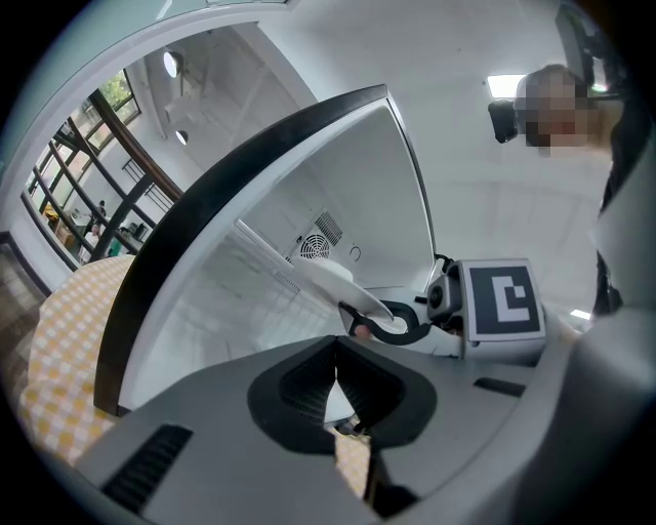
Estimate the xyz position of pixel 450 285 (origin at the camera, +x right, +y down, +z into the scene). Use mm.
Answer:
(83, 16, 89)

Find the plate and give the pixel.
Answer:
(332, 279)

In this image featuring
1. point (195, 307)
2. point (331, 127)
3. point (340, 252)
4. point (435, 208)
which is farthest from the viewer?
point (435, 208)

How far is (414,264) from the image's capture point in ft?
1.243

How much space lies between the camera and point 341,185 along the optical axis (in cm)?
31.1

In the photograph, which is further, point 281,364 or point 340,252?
point 340,252

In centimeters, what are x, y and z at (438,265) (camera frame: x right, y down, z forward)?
(28.0, 0.7, 35.1)

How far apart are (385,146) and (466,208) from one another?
3180mm

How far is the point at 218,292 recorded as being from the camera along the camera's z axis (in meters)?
0.249

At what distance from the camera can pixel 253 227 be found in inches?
10.47

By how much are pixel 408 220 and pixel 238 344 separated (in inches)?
16.36

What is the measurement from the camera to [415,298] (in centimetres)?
14.9

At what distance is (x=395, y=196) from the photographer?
265 mm

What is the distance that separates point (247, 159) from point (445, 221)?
11.713 feet

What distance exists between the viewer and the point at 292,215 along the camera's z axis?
0.313 metres

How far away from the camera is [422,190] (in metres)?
0.234

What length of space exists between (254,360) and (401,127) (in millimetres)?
298

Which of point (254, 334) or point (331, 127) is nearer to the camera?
point (331, 127)
